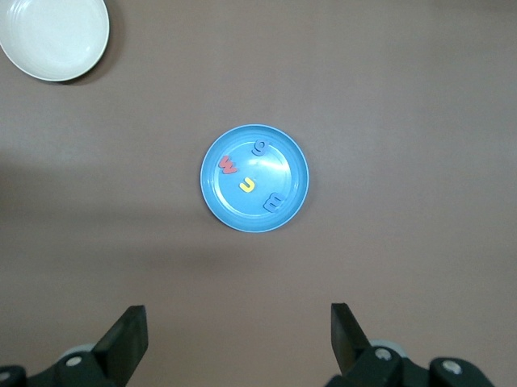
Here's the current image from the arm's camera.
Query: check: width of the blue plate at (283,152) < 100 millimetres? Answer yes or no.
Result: no
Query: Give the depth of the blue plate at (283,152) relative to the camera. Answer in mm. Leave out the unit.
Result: 583
